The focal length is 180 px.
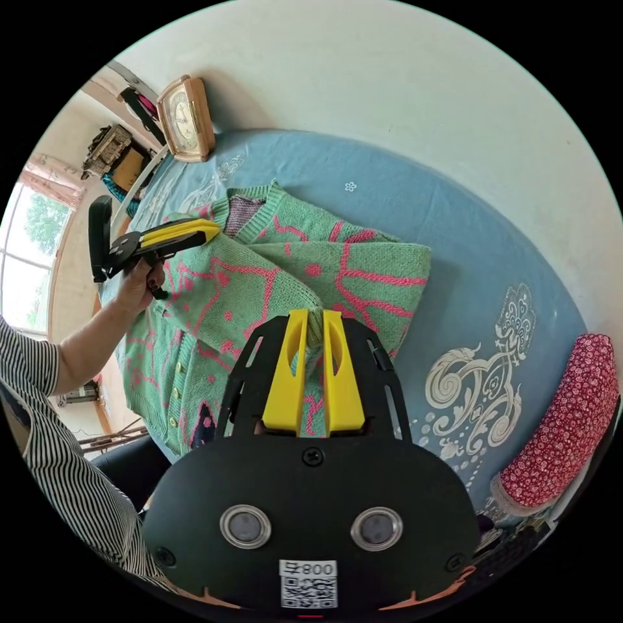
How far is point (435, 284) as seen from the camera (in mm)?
219

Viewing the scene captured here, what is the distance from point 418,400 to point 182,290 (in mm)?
435

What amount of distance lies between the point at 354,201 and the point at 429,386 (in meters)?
0.301

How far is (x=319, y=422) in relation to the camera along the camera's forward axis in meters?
0.232

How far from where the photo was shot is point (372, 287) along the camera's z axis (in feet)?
0.718

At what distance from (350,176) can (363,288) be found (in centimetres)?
21.4

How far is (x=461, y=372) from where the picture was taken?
0.652ft

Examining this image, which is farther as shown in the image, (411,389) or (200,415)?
(200,415)

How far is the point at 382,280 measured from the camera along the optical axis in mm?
214

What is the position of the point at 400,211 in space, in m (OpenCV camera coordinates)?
(0.132, -0.160, 0.236)

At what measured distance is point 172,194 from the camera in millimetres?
420

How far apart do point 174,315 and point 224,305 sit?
128mm

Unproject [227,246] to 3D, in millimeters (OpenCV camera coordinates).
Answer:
(-138, -108, 258)

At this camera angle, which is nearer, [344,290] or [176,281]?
[344,290]

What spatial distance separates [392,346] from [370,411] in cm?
15.7

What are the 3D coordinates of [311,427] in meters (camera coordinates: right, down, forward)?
(-0.005, 0.163, 0.236)

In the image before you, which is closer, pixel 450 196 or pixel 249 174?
pixel 450 196

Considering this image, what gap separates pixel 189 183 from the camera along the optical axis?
1.310 feet

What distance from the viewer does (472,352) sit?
0.197 meters

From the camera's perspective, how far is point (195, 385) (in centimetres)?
28.4

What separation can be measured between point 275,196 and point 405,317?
0.284m
